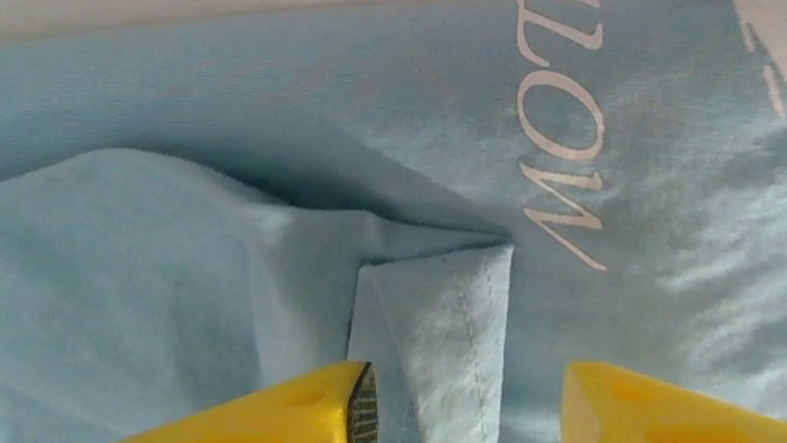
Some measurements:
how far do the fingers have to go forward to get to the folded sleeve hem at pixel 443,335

1.9 centimetres

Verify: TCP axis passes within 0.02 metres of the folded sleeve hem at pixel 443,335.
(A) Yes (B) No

(A)

